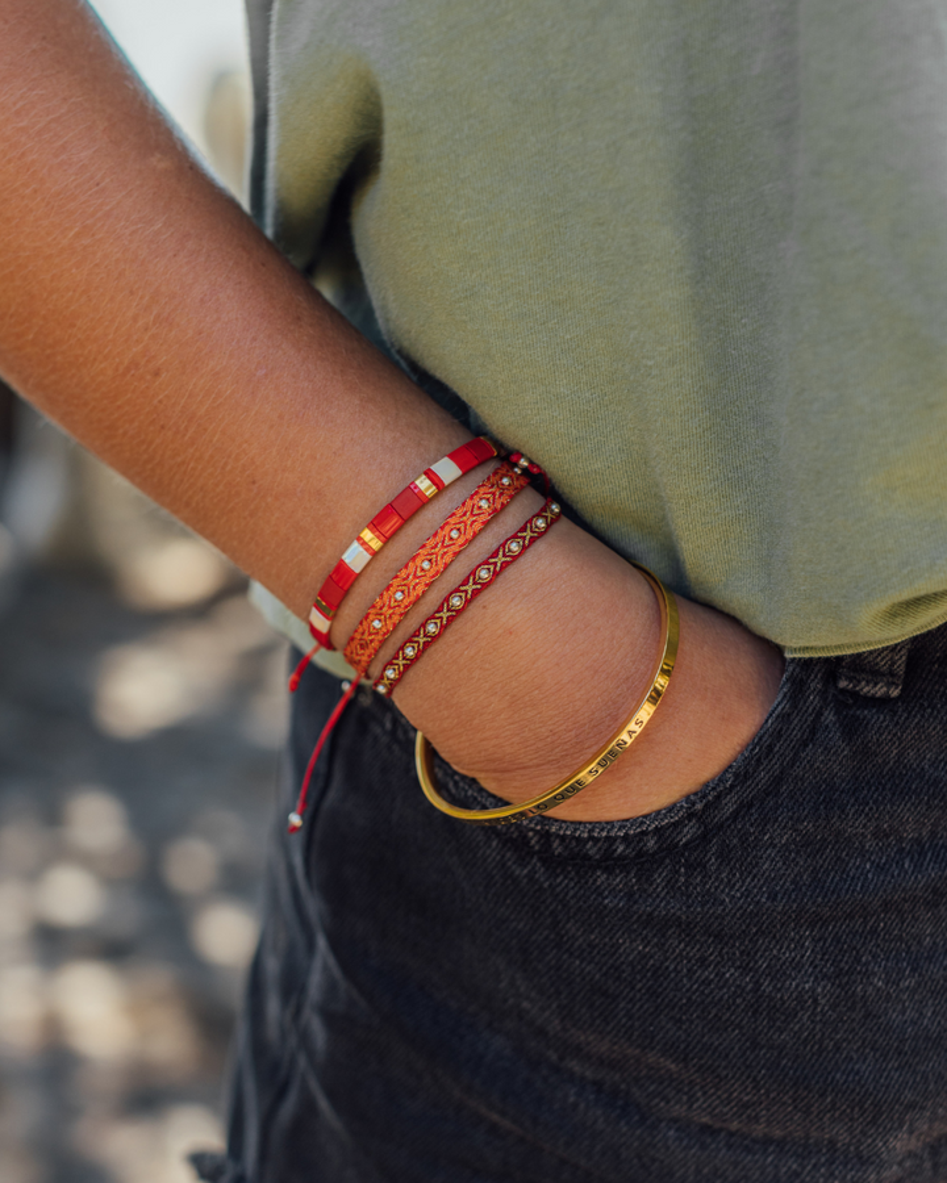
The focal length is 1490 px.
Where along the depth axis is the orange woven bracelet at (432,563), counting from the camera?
30.0 cm
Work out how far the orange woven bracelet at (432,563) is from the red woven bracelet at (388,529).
1.1 cm
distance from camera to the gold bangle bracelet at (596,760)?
30.1 cm
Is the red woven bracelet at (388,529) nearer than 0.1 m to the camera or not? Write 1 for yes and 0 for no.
0
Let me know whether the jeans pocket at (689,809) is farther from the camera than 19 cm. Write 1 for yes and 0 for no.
1
